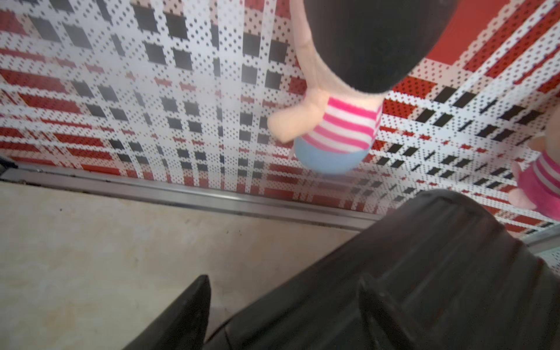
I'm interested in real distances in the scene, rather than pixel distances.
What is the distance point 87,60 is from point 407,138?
0.454m

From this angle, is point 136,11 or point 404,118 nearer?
point 136,11

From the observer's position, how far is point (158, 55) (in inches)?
9.16

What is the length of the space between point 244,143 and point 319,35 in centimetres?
23.6

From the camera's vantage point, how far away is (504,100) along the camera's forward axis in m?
0.262

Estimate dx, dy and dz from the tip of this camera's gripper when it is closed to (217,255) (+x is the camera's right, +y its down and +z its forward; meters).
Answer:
(-0.110, 0.080, 0.235)

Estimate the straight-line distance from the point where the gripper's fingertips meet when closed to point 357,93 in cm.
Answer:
13.3

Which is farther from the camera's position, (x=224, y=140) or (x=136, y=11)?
(x=224, y=140)

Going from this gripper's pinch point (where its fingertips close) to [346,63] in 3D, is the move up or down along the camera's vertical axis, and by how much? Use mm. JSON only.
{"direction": "up", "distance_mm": 119}

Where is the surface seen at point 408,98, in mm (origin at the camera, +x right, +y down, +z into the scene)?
(170, -94, 266)

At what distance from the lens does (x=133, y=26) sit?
211mm

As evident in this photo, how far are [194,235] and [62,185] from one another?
0.249m

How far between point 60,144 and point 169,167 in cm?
17.1

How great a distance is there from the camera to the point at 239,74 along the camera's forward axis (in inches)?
9.78

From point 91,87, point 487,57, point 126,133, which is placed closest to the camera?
point 487,57

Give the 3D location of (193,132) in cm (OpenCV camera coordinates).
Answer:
(-14.6, -6.3, 32.3)

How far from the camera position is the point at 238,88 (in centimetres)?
26.2

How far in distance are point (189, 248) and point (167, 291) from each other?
0.201ft

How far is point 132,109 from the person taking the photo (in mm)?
290

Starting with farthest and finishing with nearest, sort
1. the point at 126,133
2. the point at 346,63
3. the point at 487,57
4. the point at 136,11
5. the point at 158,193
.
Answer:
1. the point at 158,193
2. the point at 126,133
3. the point at 487,57
4. the point at 136,11
5. the point at 346,63

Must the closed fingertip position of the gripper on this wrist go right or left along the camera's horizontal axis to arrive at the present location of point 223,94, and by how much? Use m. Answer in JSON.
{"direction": "left", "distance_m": 0.081}

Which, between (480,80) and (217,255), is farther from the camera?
(217,255)

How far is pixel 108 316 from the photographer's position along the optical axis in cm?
25.9

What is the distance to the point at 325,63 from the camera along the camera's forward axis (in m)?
0.136

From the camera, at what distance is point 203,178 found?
41.2cm

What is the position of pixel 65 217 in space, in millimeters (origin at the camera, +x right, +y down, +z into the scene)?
(-349, 67, 315)
